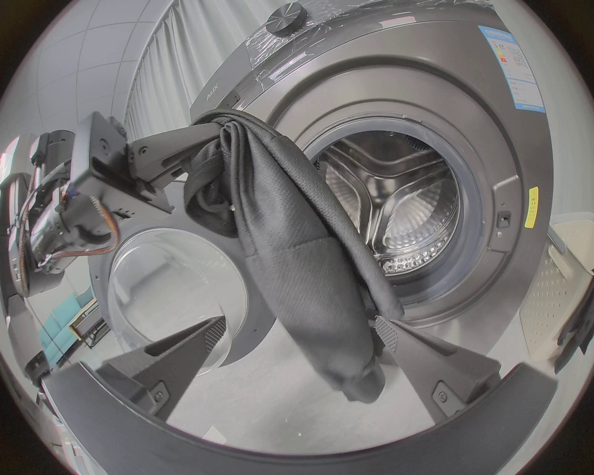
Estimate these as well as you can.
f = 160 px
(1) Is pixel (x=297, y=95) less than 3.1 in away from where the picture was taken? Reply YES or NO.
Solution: NO
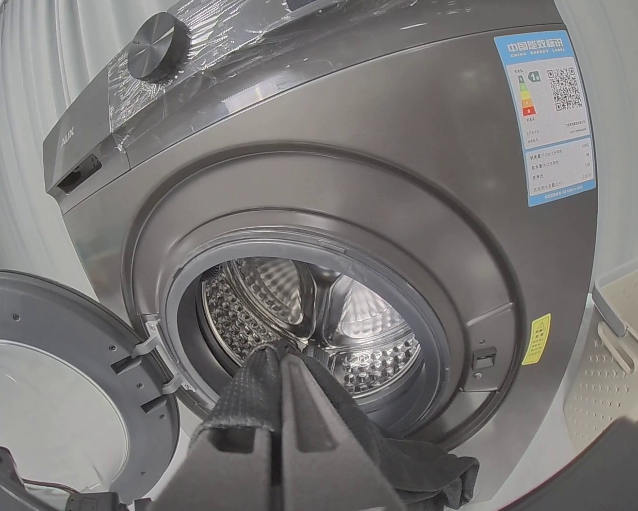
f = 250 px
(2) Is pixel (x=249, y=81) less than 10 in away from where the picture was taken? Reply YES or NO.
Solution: YES
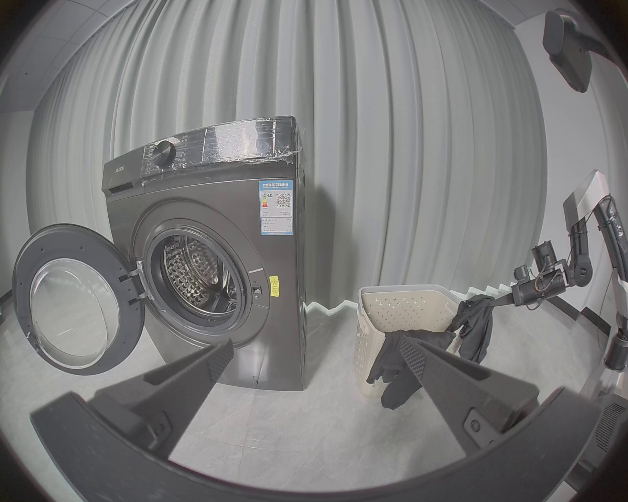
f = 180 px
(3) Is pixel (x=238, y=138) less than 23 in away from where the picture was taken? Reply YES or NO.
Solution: YES
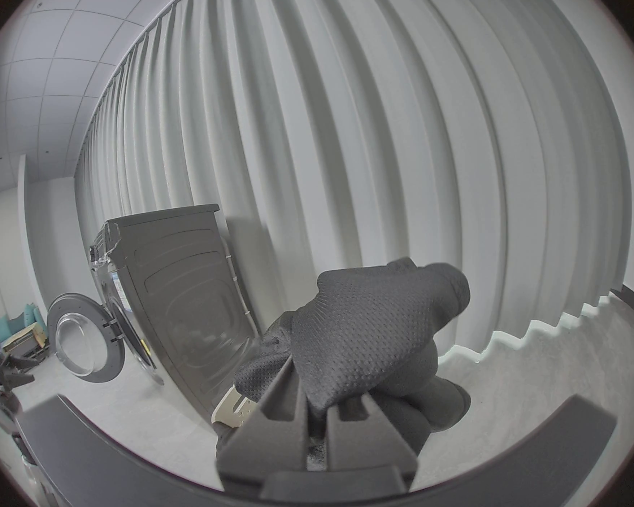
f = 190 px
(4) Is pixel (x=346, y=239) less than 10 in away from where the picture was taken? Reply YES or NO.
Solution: NO
